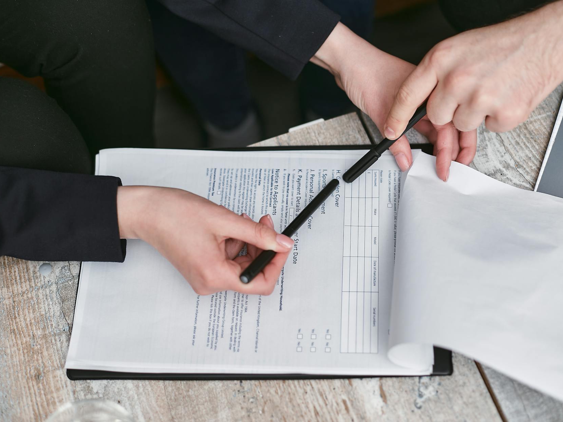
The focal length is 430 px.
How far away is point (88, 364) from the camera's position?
53cm

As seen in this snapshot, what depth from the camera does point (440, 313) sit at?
472 millimetres

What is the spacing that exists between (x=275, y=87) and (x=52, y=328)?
3.59 ft

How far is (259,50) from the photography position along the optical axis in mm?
708

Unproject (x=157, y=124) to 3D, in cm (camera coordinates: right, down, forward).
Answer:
(-42, -29, 146)

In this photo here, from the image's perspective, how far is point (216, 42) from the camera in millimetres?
1037

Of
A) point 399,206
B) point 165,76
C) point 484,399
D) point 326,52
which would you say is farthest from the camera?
point 165,76

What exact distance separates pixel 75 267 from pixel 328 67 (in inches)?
19.9

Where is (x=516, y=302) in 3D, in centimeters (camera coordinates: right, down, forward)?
(26, 10, 47)

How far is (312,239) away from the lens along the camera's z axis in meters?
0.58

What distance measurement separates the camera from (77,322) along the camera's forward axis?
557mm

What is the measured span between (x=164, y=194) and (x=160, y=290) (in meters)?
0.13

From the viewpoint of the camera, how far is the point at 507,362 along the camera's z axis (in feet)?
1.44

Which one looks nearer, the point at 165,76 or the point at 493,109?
the point at 493,109

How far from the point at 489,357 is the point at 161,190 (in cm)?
43

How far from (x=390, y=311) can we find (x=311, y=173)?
224mm

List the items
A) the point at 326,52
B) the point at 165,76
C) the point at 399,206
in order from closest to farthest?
the point at 399,206 < the point at 326,52 < the point at 165,76

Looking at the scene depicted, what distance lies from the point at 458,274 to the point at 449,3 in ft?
2.05

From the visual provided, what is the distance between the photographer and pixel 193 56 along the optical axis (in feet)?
3.50

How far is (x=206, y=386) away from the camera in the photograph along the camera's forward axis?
52 cm

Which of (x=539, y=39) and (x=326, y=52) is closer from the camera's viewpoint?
(x=539, y=39)

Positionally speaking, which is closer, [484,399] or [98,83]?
[484,399]

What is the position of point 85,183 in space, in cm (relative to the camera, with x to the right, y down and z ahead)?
(-26, -4, 57)
